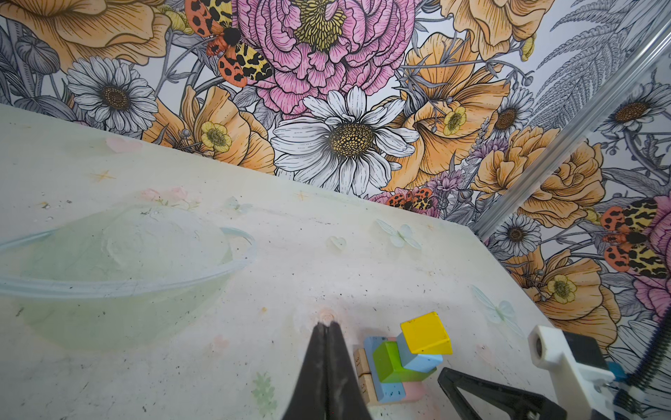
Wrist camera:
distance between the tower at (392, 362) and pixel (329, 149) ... 41.0 cm
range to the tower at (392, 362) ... 25.7 cm
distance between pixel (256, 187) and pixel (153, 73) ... 24.8 cm
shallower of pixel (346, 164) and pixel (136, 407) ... pixel (136, 407)
